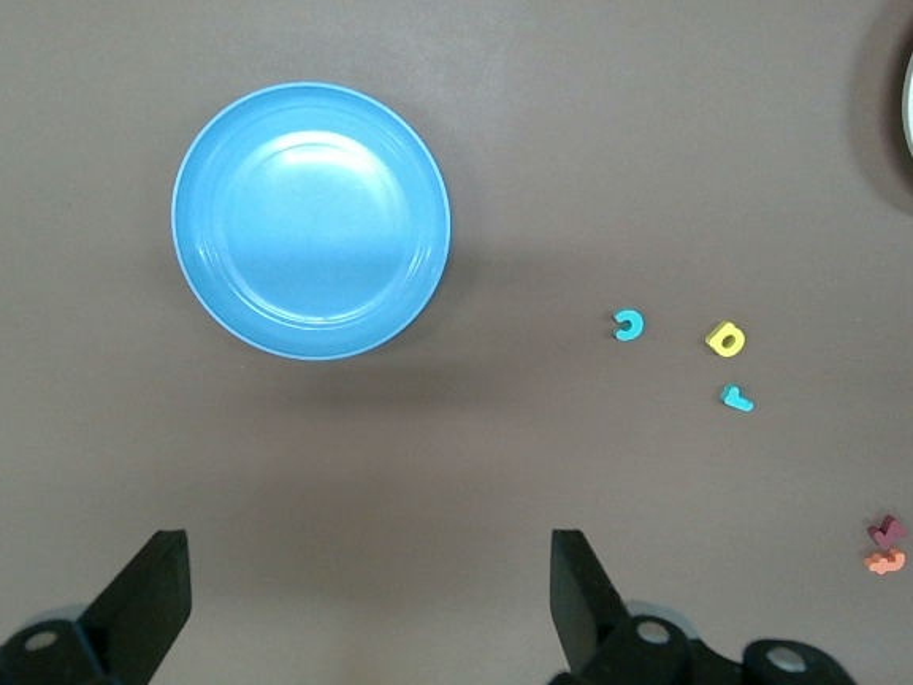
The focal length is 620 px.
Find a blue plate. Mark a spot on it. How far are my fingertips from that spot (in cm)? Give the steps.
Where the fingertips would meet: pixel (372, 543), depth ≈ 16.4 cm
Blue plate: pixel (313, 224), depth ≈ 45.9 cm
Ahead = object depth − fingertip depth = 45.9 − 16.4 = 29.5 cm
Right of the fingertips ≈ -6.3 cm
Down from the fingertips ≈ -12.7 cm
Distance = √(ahead² + right² + down²) = √(29.5² + (-6.3)² + (-12.7)²) = 32.7 cm
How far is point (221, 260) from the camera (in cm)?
45.8
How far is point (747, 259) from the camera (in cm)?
47.6
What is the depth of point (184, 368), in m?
0.490
